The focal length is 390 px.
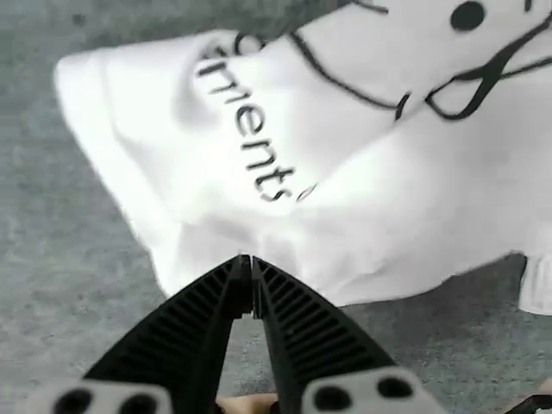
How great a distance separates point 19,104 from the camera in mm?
163

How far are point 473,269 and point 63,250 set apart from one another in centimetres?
21.1

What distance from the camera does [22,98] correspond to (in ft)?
0.529

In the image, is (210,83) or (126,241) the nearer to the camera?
(210,83)

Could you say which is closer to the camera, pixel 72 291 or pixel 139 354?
pixel 139 354

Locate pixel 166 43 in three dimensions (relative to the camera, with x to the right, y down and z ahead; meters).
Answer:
(-0.037, -0.060, 0.149)

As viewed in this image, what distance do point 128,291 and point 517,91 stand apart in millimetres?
205

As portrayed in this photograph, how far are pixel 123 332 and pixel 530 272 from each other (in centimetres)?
22.6

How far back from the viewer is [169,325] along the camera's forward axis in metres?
0.097

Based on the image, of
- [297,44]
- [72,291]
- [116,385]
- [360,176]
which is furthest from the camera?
[72,291]

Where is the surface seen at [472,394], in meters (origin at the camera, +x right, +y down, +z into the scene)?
(0.136, 0.127, 0.260)

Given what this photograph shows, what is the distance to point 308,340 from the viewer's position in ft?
0.302

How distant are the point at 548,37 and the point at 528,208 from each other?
76mm

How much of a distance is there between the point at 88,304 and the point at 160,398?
16.9 cm

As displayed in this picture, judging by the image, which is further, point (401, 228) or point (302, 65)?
point (401, 228)

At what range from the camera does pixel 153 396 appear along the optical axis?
7.2 cm

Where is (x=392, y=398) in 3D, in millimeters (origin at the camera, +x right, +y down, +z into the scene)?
(23, 36, 73)

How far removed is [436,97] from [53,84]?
0.502 feet

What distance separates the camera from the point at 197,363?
0.085 meters

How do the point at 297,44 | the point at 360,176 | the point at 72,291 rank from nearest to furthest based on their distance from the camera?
1. the point at 297,44
2. the point at 360,176
3. the point at 72,291

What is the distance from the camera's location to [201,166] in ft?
0.561

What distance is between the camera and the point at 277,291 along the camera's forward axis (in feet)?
0.363

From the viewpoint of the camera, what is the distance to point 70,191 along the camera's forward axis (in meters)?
0.183
